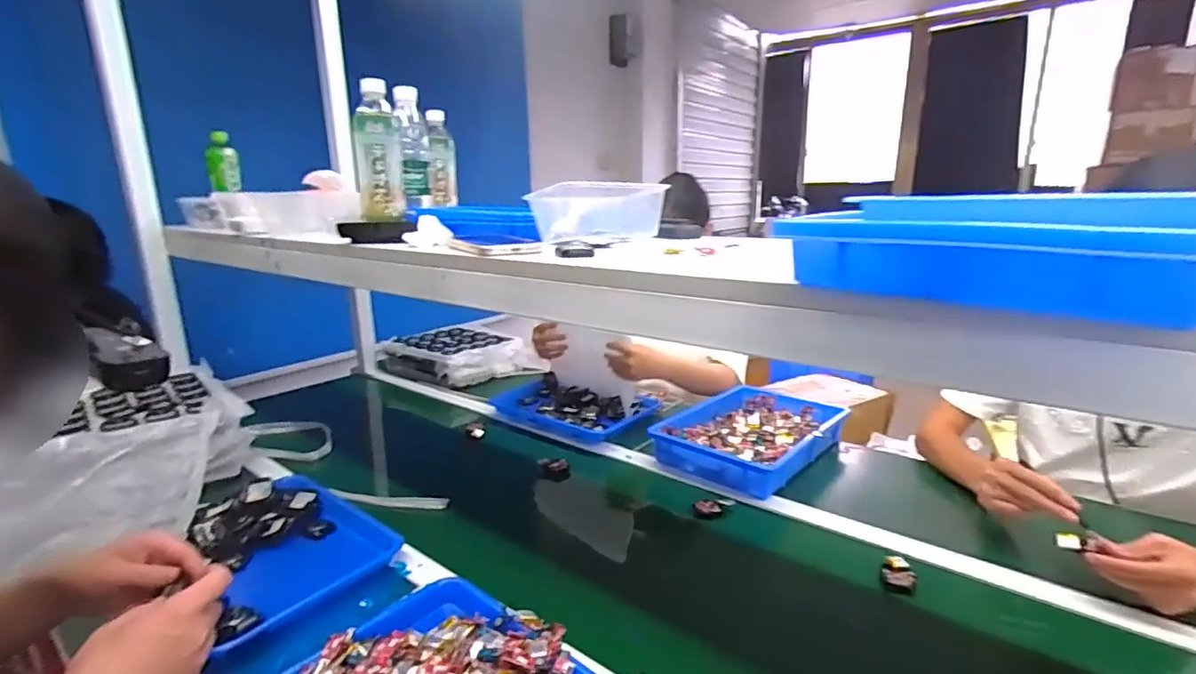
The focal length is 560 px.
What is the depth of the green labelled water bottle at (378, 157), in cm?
77.2
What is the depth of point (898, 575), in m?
0.704
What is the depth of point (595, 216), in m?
0.684
